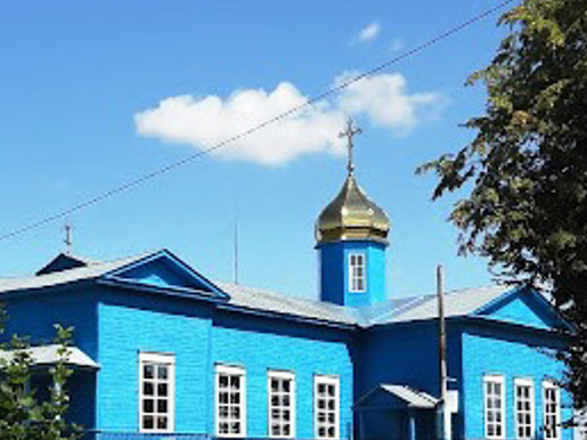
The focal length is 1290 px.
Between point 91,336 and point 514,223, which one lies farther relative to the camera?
point 91,336

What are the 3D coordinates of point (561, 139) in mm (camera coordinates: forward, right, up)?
(23957, 4940, 1473)

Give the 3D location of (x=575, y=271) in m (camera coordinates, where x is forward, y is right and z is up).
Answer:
(23.17, 5.05, -0.93)

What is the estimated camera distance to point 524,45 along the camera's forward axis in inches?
995

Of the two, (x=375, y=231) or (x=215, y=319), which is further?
(x=375, y=231)

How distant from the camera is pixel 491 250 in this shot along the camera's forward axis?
79.3 ft

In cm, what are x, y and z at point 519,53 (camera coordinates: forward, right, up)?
(2545, 440, 325)

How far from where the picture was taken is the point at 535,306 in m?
40.3

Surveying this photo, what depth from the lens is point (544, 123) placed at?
23.8 metres

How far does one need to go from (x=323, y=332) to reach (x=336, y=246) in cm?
658

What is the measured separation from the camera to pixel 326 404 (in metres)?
35.8

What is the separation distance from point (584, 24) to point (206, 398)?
1286 centimetres

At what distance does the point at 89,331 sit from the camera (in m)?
28.6

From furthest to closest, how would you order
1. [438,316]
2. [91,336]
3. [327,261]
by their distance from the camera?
[327,261] → [438,316] → [91,336]

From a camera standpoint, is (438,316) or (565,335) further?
(438,316)

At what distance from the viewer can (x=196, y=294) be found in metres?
30.9

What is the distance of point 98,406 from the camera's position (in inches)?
1111

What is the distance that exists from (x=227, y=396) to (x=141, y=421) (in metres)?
3.74

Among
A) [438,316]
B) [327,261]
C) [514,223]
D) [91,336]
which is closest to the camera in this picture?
[514,223]

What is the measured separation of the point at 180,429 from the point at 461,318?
969 centimetres

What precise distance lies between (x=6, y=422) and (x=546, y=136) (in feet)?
57.6

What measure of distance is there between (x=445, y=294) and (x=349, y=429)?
5051 mm

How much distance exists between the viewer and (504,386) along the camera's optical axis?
38436 mm
